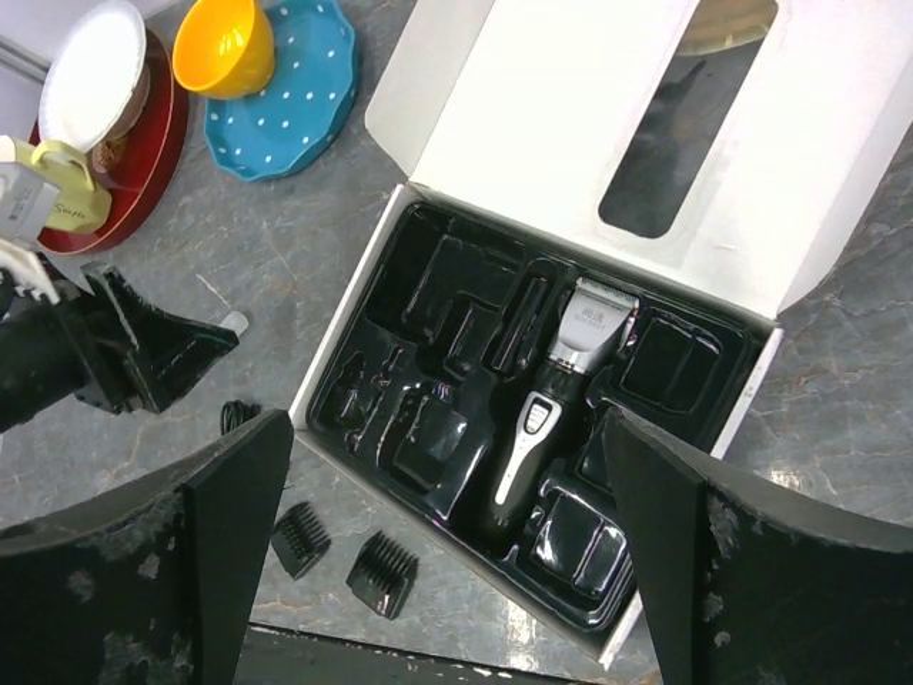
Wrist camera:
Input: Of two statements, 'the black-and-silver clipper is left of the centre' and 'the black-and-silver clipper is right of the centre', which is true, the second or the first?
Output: the second
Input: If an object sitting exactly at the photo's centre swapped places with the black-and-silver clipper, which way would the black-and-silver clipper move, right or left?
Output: left
